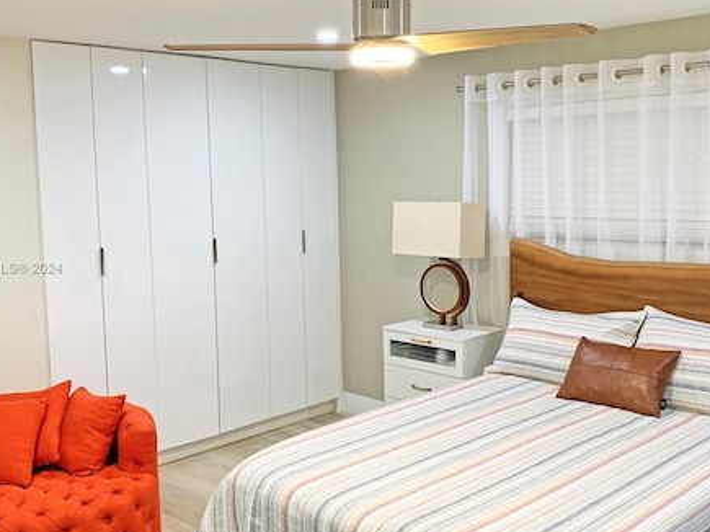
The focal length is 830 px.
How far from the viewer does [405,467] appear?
2861 millimetres

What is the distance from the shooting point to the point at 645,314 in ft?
12.6

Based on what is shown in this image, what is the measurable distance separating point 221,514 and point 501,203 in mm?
2351

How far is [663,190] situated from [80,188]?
9.54 feet

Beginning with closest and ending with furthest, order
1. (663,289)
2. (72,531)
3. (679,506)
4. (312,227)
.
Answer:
(679,506)
(72,531)
(663,289)
(312,227)

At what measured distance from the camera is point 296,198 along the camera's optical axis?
17.3 feet

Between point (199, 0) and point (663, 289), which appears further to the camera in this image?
point (663, 289)

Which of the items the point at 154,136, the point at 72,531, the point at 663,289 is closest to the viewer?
the point at 72,531

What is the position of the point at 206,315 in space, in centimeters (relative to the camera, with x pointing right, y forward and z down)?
(-87, 487, 29)

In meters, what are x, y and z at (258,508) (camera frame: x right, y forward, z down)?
(-0.33, 2.83, 0.83)

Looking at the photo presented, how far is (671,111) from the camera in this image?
3792 millimetres

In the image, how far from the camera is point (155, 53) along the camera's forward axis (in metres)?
4.51

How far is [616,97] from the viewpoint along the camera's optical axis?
4.00m

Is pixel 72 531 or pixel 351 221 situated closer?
pixel 72 531

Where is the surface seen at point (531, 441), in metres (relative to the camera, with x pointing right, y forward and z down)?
(0.67, 3.11, 0.66)

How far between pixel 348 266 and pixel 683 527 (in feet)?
11.1

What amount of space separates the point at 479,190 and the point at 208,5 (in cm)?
193

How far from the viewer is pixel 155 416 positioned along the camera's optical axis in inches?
183

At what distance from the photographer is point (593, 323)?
12.8ft

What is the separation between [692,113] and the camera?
148 inches

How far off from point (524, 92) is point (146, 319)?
7.84 ft

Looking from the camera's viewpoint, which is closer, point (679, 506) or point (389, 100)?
point (679, 506)

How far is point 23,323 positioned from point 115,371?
1.85 feet
